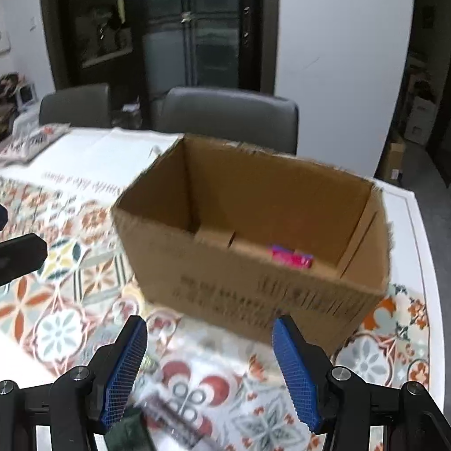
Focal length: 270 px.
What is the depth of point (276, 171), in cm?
28.6
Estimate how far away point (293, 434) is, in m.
0.218
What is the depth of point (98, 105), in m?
0.787
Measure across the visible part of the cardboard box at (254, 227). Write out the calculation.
Real span ~ 19.9 cm
Endpoints: (227, 329), (275, 152)
Span in pixels = sqrt((275 - 227)**2 + (329 - 152)**2) = 183 px
